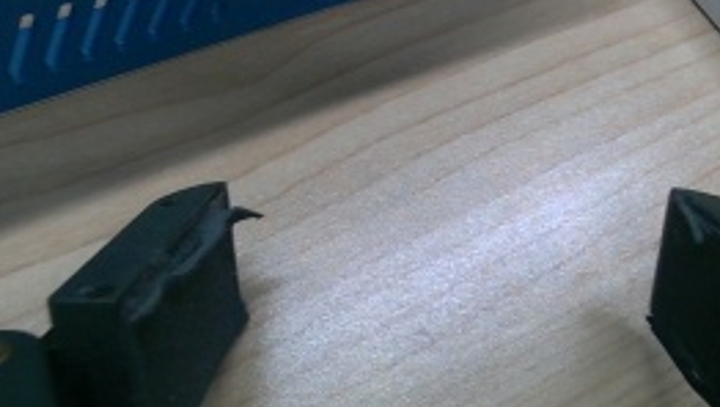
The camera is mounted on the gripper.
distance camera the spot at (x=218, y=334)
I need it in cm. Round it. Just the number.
8

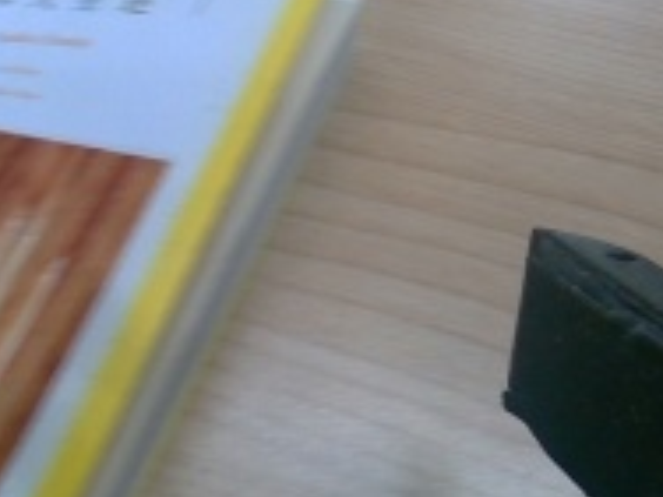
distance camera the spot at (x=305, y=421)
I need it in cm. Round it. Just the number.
14

